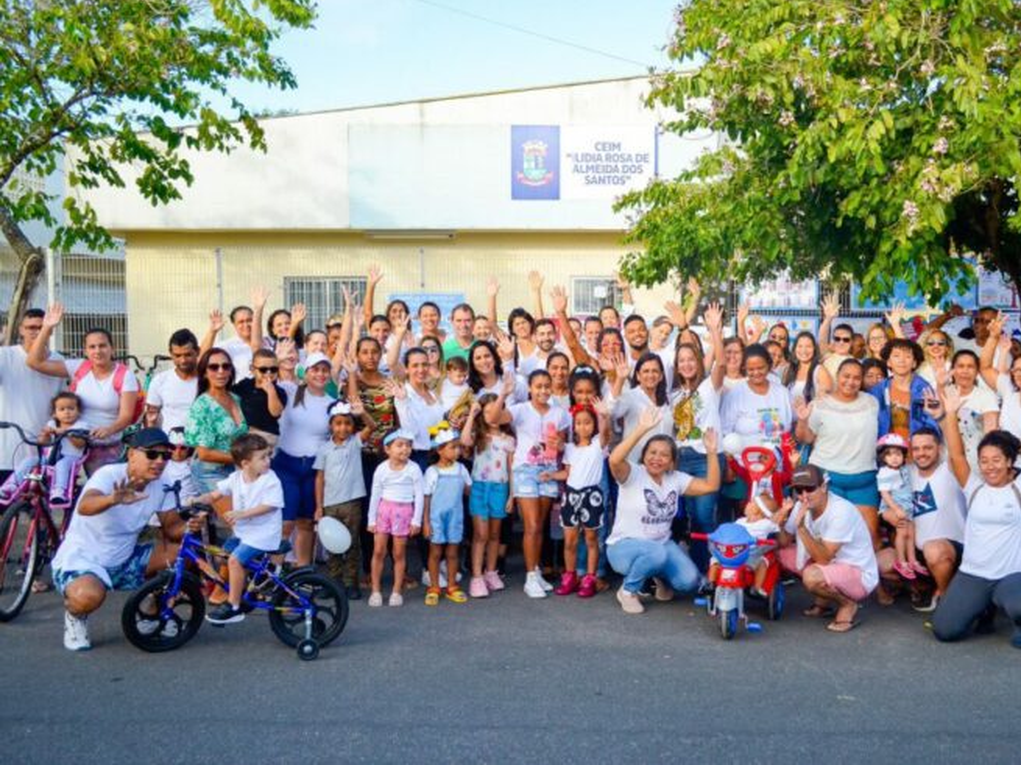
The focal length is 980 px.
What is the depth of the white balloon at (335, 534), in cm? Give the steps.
Opposite edges: (331, 515), (331, 554)
Physical size ≈ 22.4 cm
Size in pixels = 554 - 515 = 39 px
Distance from the camera = focal length * physical size / size in pixels = 980 * 22.4 / 39 = 562.9 cm
